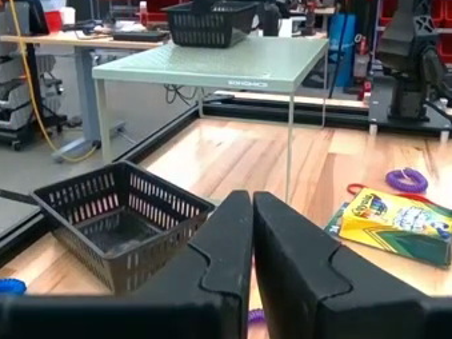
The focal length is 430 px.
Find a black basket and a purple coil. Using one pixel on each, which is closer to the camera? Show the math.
Black basket: at (218, 28), depth ≈ 60.6 cm
Purple coil: at (399, 175), depth ≈ 55.0 cm
Comparison: 55.0 < 60.6
Closer to the camera: purple coil
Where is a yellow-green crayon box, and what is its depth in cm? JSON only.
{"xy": [402, 226], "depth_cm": 40.5}
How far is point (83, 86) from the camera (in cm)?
278.8
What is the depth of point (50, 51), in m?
2.98
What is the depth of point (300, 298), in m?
0.07
